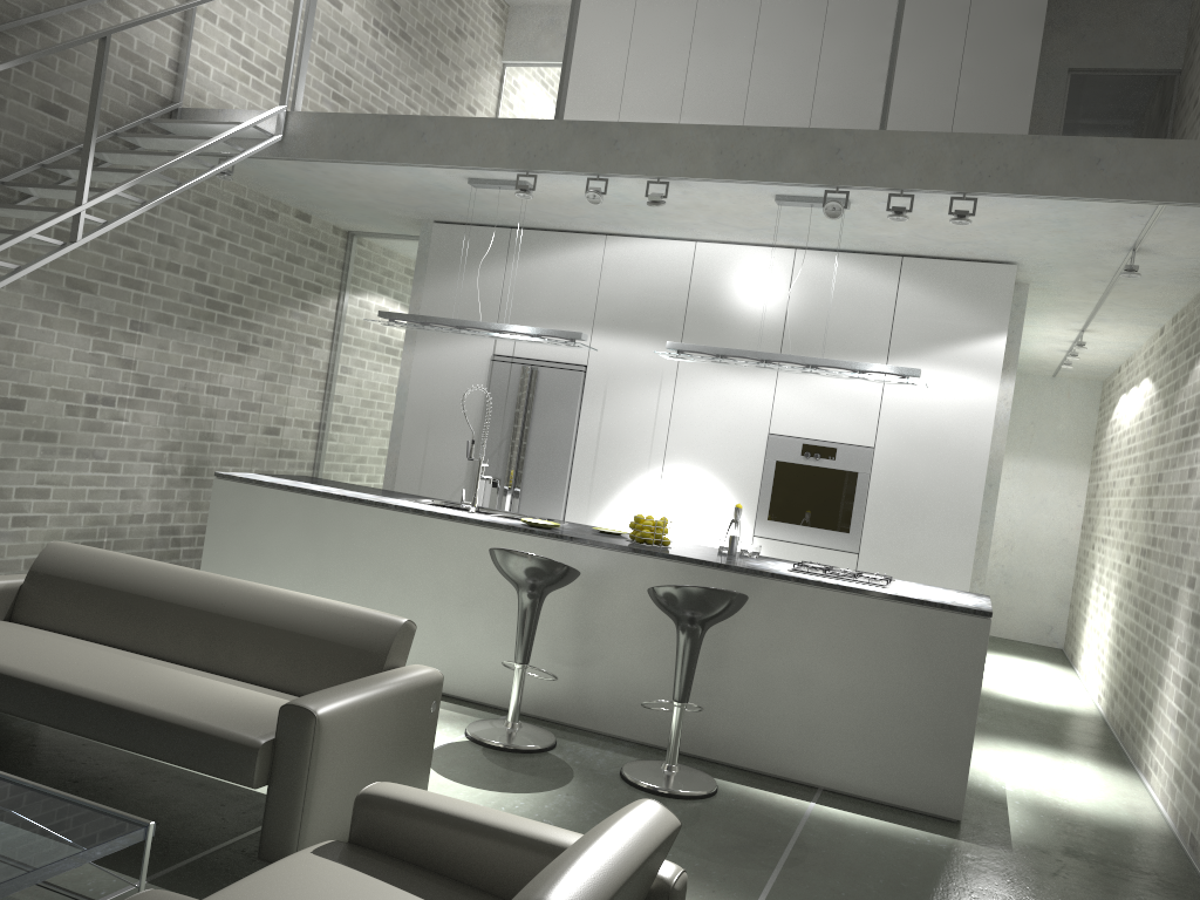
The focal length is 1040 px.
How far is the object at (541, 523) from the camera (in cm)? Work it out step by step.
Endpoints: (521, 521), (560, 526)
True span ≈ 21.3 cm
Apparent span = √((560 − 521)² + (526 − 521)²) = 39 px
Distance from the camera = focal length × true span ÷ apparent span = 1040 × 21.3 ÷ 39 = 568.0 cm
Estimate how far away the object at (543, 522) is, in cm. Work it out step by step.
Endpoints: (521, 520), (560, 524)
True span ≈ 21.4 cm
Apparent span = √((560 − 521)² + (524 − 520)²) = 39 px
Distance from the camera = focal length × true span ÷ apparent span = 1040 × 21.4 ÷ 39 = 570.7 cm
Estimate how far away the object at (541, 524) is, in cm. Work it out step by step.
Endpoints: (522, 521), (559, 526)
True span ≈ 20.9 cm
Apparent span = √((559 − 522)² + (526 − 521)²) = 37 px
Distance from the camera = focal length × true span ÷ apparent span = 1040 × 20.9 ÷ 37 = 587.5 cm
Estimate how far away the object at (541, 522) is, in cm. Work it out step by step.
Endpoints: (521, 520), (560, 525)
True span ≈ 21.6 cm
Apparent span = √((560 − 521)² + (525 − 520)²) = 39 px
Distance from the camera = focal length × true span ÷ apparent span = 1040 × 21.6 ÷ 39 = 576.0 cm
